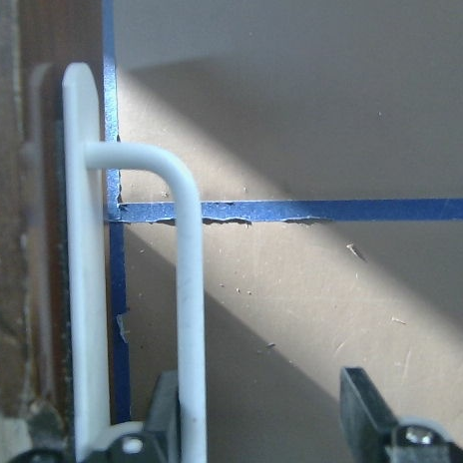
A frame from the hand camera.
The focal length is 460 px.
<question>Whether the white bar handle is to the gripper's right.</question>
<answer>no</answer>
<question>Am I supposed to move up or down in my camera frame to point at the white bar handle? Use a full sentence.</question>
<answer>Aiming the end effector at the white bar handle requires, in the camera image, a move up.</answer>
